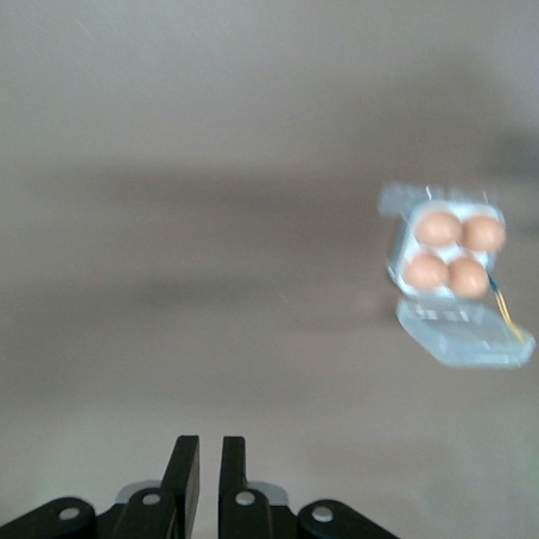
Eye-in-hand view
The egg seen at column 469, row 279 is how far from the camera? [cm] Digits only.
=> 47.8
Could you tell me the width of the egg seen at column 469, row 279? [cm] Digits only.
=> 4.0
